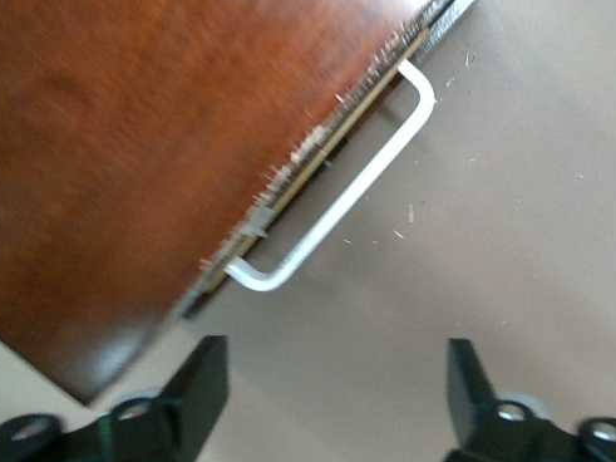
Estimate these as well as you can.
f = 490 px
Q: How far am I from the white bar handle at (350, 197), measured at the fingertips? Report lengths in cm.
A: 15.8
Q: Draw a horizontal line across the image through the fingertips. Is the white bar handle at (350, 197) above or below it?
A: above
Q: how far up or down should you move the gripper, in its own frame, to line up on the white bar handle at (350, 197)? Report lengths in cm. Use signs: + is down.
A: -3.5
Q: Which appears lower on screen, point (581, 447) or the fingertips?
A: point (581, 447)
